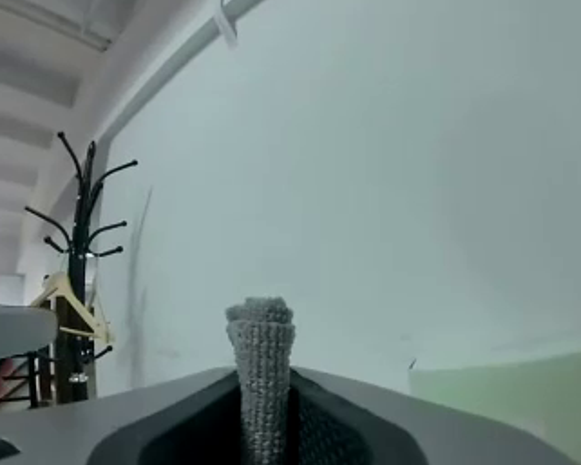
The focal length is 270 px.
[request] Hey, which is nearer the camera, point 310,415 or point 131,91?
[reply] The closer one is point 310,415.
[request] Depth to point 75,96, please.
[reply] Depth: 8.1 feet.
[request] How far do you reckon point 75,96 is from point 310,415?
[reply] My estimate is 12.6 feet.
